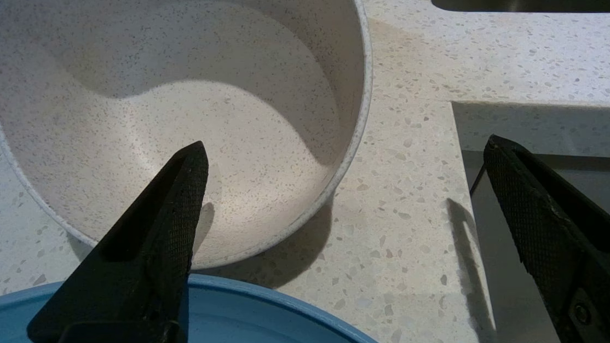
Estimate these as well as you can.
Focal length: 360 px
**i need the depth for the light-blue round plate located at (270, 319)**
About 112 millimeters

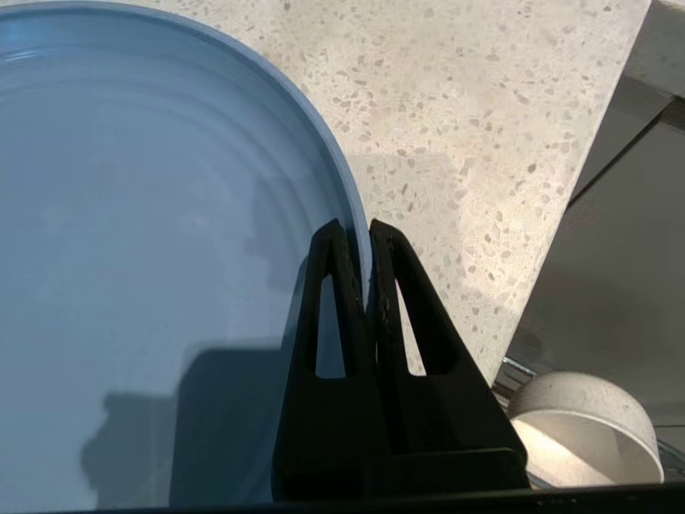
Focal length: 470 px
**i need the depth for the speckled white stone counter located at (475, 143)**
About 173 millimeters

